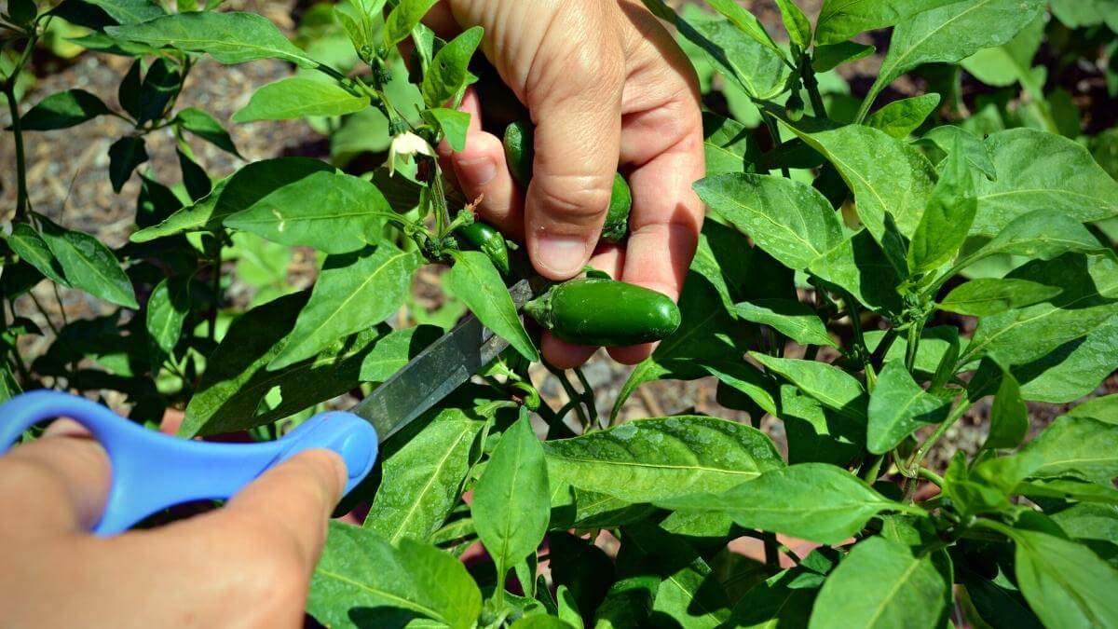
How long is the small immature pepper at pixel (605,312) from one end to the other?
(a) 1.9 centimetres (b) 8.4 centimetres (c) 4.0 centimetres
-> c
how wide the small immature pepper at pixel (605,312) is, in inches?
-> 0.7 inches
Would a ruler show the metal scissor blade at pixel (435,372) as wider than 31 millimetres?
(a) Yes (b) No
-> b
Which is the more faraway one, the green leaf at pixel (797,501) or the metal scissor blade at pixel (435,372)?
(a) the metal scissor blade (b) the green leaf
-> a
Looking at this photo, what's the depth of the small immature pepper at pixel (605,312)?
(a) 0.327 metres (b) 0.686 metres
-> a
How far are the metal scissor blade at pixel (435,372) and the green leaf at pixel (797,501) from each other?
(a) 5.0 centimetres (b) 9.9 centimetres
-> b
